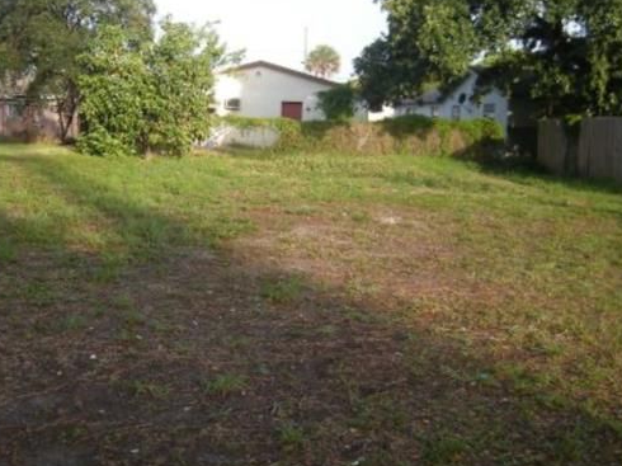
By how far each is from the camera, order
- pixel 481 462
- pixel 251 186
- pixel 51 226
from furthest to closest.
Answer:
pixel 251 186 → pixel 51 226 → pixel 481 462

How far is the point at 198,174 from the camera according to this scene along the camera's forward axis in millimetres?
15380

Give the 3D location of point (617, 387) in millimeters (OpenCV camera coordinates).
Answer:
(1628, 823, 4192)

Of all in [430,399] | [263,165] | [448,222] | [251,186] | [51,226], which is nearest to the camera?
[430,399]

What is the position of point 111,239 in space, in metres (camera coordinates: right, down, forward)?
(-2.08, 0.07, 7.85)

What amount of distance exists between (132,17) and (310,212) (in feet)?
71.2

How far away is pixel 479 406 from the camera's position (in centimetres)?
390

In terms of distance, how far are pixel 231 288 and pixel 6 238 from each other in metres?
2.85

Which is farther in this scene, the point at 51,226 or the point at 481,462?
the point at 51,226

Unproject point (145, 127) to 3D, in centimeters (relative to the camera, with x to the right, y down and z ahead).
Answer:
(-432, -274, 1965)

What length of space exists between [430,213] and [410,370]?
6.78 meters

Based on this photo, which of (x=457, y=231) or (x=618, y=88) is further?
(x=618, y=88)

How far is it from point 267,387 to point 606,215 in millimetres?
8635

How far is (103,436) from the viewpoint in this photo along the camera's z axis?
341cm

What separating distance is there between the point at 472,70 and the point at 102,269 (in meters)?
22.8

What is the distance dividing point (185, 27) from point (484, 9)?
7604mm

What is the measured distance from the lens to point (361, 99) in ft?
77.0

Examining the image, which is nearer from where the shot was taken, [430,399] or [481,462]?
[481,462]

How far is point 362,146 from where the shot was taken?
86.4 ft

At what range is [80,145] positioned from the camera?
2025 centimetres

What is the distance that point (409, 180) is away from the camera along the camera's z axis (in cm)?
1642

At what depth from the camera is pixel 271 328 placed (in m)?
5.11

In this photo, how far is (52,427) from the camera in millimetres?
3480
